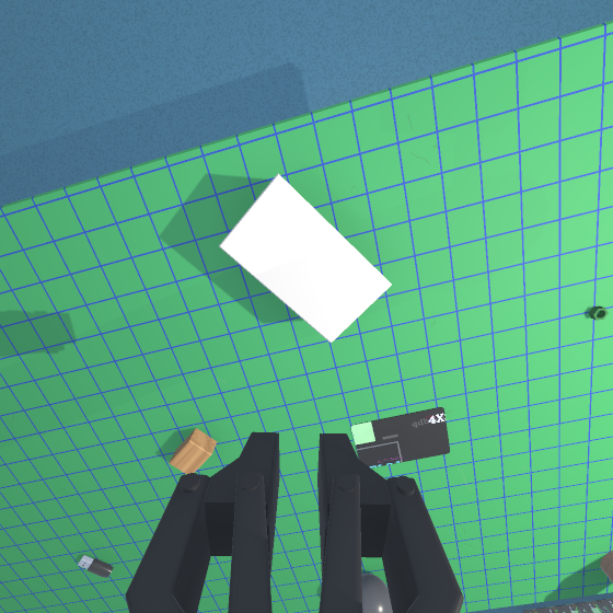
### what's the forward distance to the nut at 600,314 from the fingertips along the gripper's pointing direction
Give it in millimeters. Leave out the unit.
143

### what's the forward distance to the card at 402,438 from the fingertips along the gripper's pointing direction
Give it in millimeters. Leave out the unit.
144

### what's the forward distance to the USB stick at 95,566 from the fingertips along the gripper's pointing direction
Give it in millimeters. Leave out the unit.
140

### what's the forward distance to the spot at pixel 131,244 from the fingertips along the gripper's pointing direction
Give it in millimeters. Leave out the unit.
154

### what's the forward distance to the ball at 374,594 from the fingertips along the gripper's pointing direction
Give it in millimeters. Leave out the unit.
113

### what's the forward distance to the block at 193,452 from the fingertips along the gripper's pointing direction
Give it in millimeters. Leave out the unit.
132

